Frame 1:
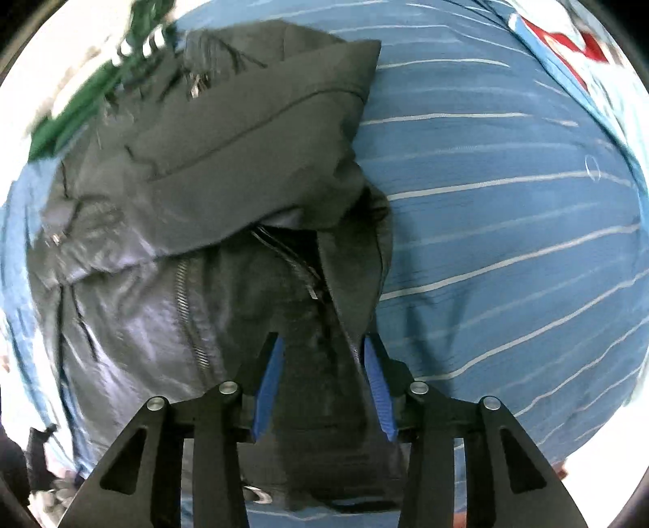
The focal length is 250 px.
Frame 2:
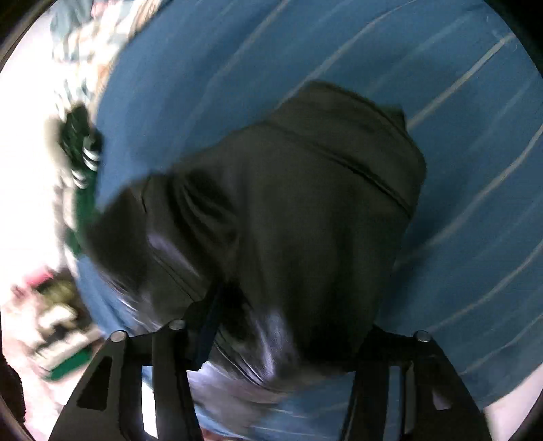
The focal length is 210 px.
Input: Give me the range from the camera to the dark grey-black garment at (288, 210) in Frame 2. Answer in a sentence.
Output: Along the camera's viewing axis, the dark grey-black garment at (288, 210) in Frame 2 is 8.9 cm out.
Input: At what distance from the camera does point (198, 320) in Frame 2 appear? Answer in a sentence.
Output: Along the camera's viewing axis, point (198, 320) in Frame 2 is 7.8 cm out.
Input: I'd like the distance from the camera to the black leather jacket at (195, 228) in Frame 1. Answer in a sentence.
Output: The black leather jacket at (195, 228) in Frame 1 has a depth from the camera of 14.9 cm.
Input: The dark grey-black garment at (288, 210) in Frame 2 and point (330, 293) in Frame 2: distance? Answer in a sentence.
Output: A straight line from the dark grey-black garment at (288, 210) in Frame 2 to point (330, 293) in Frame 2 would be 3.9 cm long.
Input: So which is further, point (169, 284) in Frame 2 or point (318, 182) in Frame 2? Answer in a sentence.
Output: Of point (169, 284) in Frame 2 and point (318, 182) in Frame 2, the one farther from the camera is point (169, 284) in Frame 2.
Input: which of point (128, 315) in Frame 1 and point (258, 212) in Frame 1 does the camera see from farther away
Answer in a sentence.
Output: Between point (128, 315) in Frame 1 and point (258, 212) in Frame 1, the more distant from the lens is point (128, 315) in Frame 1.
